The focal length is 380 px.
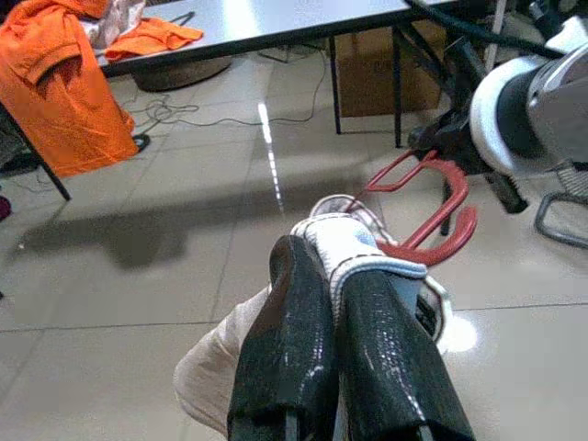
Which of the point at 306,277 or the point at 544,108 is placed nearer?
the point at 306,277

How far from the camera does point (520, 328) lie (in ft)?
3.113

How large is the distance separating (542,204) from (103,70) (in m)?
1.315

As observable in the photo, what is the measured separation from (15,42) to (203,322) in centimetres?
80.0

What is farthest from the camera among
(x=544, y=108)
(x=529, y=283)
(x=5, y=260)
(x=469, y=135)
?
(x=5, y=260)

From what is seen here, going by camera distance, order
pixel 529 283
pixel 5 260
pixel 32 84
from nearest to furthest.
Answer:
pixel 32 84
pixel 529 283
pixel 5 260

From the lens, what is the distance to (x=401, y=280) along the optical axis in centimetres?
8.5

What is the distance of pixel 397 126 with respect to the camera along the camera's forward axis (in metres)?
1.505

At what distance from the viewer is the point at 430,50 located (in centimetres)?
96.2

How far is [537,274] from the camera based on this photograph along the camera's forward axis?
3.438ft

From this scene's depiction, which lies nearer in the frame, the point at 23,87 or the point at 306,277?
the point at 306,277

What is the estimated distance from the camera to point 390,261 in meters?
0.080

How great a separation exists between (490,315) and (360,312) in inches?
42.24

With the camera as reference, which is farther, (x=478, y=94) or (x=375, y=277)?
(x=478, y=94)

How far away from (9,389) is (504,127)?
1330 millimetres

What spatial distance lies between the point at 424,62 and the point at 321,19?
37.9cm

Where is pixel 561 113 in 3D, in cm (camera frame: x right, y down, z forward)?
(12.3, -5.0, 17.2)

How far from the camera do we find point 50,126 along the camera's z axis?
0.805 m

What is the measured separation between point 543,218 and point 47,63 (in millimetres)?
1387

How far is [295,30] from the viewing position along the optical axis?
77.7 centimetres

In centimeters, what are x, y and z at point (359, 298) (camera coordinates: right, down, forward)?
(1.1, 1.4, 6.8)

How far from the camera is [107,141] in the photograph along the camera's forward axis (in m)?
0.846

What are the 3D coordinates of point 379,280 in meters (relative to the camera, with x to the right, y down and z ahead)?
(0.016, 0.012, 0.071)
